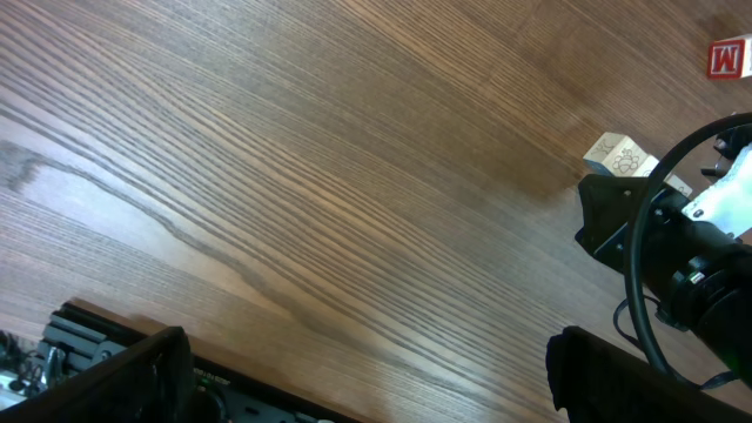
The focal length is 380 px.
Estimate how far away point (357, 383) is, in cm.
40.6
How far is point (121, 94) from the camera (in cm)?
30.3
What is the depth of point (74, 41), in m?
0.289
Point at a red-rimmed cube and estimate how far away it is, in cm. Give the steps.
Pixel: (730, 64)
Opposite edges: (729, 39), (729, 78)
Apparent span = 78 - 39 = 39 px
True span ~ 3.1 cm
Distance from the camera = focal length * true span / apparent span = 380 * 3.1 / 39 = 30.2 cm
